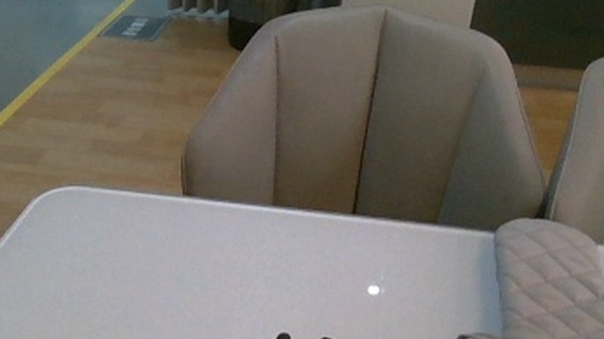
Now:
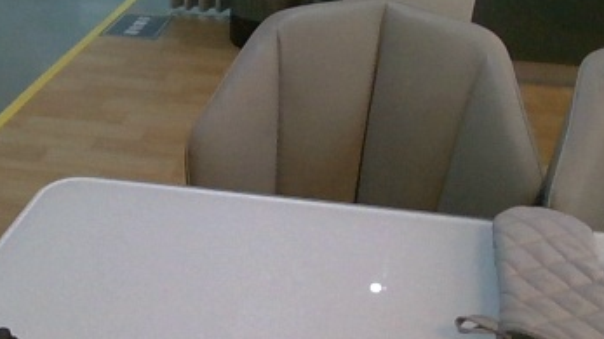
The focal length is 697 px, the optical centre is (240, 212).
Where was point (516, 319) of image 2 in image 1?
[519, 337]
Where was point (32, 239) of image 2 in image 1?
[24, 250]
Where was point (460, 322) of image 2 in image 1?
out of view
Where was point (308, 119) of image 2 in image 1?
[307, 127]
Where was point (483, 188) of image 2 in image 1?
[484, 199]
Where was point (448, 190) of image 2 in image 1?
[448, 200]
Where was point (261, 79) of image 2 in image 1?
[259, 86]
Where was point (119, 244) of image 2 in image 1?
[113, 256]
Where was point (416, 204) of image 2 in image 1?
[416, 214]
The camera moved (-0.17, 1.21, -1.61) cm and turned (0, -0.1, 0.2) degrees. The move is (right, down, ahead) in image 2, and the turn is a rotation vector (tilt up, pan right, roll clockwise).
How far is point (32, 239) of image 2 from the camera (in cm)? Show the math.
Same point in image 1: (24, 250)
Lens distortion: small
Corrected for the turn = (24, 250) rotated by (0, 0.1, -0.2) degrees = (25, 251)
Shift in y = 251 - 239 = 12 px
Pixels from centre = 251 - 212 = 39 px
Depth = (focal length · move down - pixels from centre · move ahead) / shift = (697 · 1.21 - 39 · (-1.61)) / 12 = (843.37 - (-62.79)) / 12 = 906.16 / 12 = 75.5 cm
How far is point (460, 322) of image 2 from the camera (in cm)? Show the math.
Same point in image 1: out of view, so can't triangulate
Depth by eye ≈ 62.0 cm
